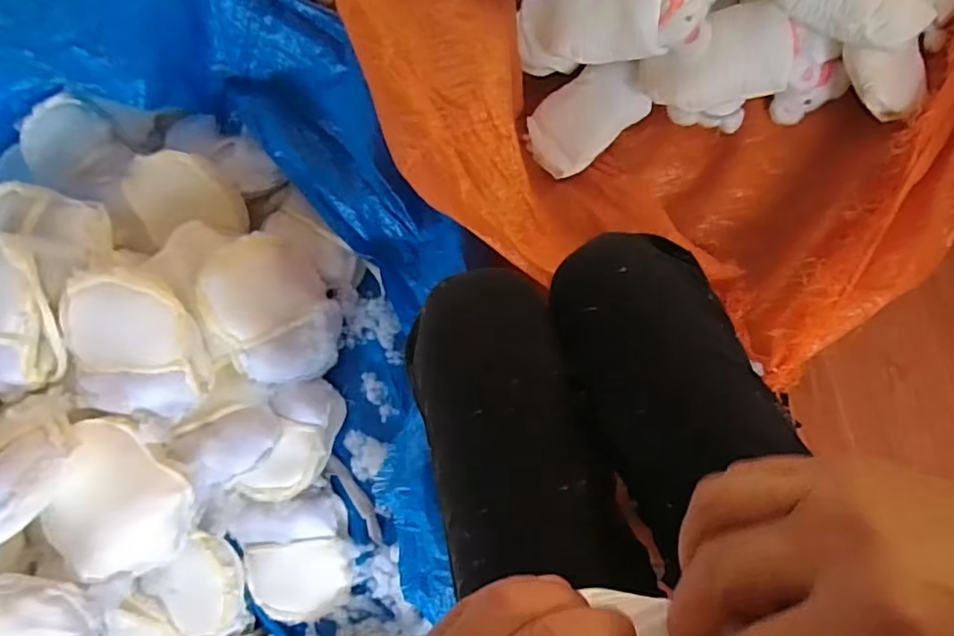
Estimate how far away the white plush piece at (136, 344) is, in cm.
67.0
